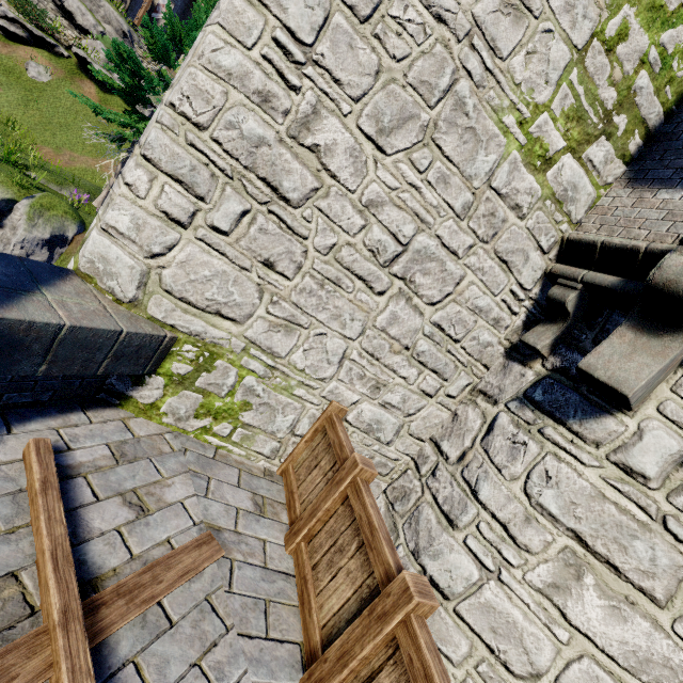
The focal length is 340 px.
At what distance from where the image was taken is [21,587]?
2.00 metres

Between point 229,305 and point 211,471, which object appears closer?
point 229,305

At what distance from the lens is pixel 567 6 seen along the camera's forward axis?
3176mm

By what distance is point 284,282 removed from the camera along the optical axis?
11.5 ft

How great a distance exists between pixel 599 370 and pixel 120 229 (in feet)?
14.9

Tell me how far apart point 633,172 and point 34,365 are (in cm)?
613

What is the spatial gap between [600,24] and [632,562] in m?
5.14

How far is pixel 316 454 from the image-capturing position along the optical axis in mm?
4090

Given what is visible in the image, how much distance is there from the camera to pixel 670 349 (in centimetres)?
295

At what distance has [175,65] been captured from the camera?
13633 millimetres

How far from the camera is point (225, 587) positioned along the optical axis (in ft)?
9.04

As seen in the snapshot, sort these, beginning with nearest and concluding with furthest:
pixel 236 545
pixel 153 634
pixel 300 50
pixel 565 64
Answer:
pixel 153 634 → pixel 300 50 → pixel 236 545 → pixel 565 64

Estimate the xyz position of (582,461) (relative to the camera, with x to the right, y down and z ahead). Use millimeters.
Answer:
(2406, 1200, 3414)

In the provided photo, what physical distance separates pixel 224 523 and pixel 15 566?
4.96 ft

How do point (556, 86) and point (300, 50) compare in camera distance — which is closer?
point (300, 50)

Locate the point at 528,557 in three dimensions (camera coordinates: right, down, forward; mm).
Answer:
(1914, 2209, 3490)

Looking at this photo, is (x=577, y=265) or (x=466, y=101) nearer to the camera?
(x=466, y=101)

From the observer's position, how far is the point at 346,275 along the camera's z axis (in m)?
3.65

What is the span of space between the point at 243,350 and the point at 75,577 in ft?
7.12

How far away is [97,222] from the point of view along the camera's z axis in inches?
128

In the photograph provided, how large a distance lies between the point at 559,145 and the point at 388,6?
2229 mm

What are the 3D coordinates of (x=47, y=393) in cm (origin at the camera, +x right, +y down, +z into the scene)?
(-262, 46, 304)

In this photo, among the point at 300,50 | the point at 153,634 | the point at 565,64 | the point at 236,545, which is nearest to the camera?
the point at 153,634
